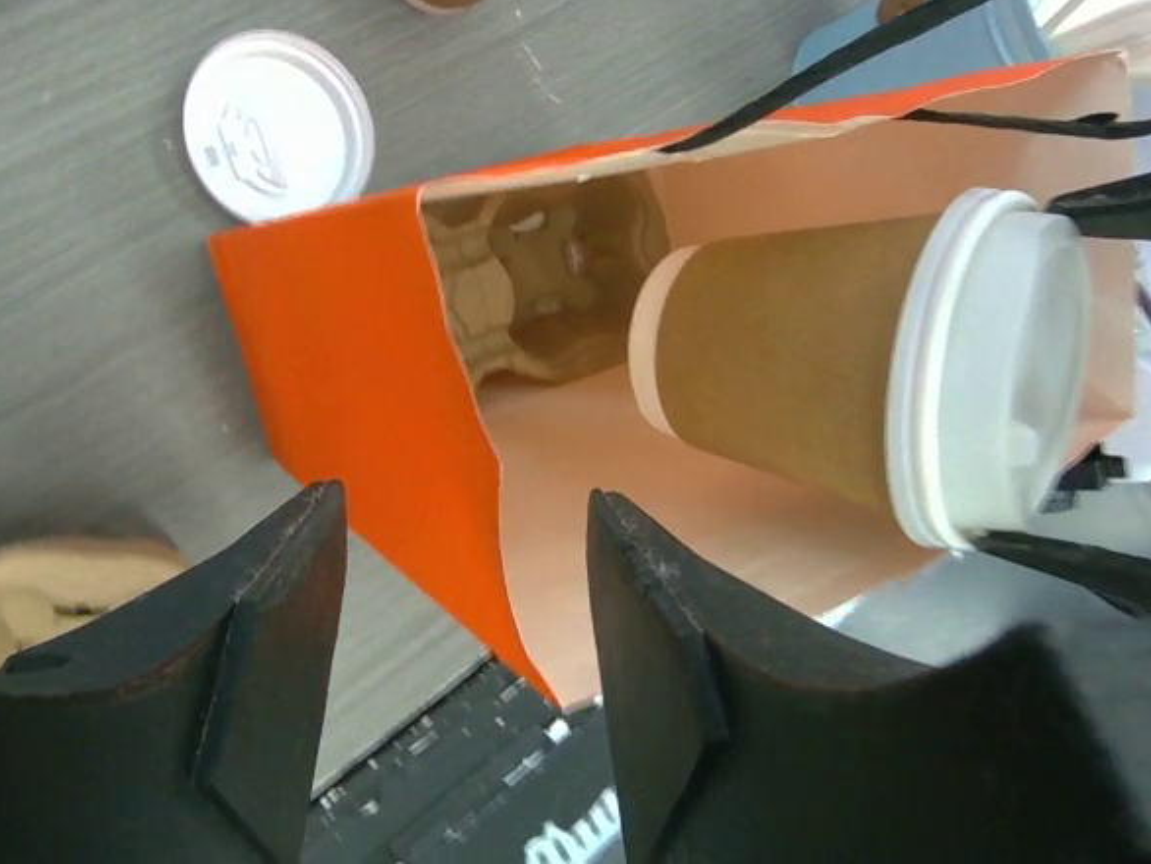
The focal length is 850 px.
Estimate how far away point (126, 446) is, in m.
0.388
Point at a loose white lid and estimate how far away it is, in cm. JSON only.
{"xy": [279, 124], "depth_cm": 41.2}
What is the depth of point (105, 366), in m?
0.386
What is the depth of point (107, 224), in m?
0.389
